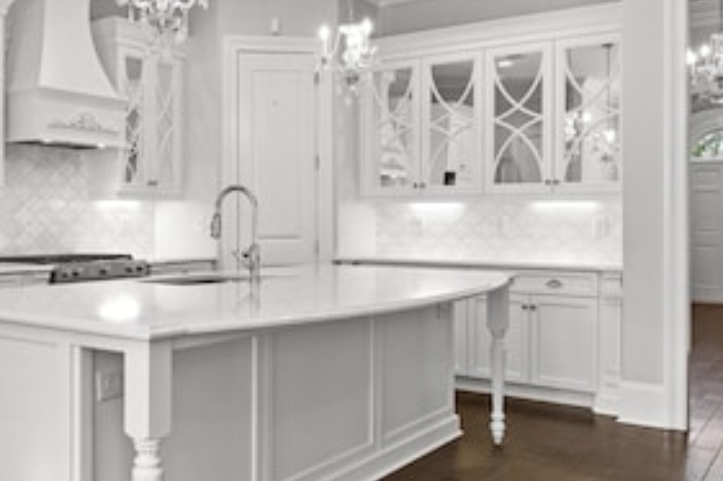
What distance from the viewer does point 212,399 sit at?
8.92 feet

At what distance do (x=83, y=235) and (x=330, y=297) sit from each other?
3.12m

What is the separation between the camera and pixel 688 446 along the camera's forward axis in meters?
4.67

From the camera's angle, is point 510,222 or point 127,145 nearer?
point 127,145

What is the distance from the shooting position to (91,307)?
7.96ft

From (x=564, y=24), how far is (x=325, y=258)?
7.42ft

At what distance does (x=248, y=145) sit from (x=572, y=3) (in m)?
2.48

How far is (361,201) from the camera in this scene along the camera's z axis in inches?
257

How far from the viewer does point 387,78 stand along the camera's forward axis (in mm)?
6301

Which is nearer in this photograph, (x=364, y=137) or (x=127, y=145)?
(x=127, y=145)

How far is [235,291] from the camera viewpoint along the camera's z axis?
3.00 meters

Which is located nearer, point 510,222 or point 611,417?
point 611,417

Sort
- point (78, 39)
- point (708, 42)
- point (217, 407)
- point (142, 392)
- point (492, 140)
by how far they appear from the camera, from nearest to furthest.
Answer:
point (142, 392) < point (217, 407) < point (78, 39) < point (492, 140) < point (708, 42)

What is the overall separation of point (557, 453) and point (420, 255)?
2388 millimetres

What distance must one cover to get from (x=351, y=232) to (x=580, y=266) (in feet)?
5.68

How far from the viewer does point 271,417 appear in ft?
9.96

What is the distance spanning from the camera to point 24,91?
4595 millimetres

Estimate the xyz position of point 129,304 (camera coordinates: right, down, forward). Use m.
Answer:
(-0.74, 0.21, 2.53)

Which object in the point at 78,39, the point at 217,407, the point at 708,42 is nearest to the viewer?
the point at 217,407

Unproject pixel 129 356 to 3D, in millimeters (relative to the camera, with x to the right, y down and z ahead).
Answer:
(-609, 304, 2089)

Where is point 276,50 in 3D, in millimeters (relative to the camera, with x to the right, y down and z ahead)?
(-634, -1395, 5929)

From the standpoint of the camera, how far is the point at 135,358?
2.08 meters

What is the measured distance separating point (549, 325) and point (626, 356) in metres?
0.55
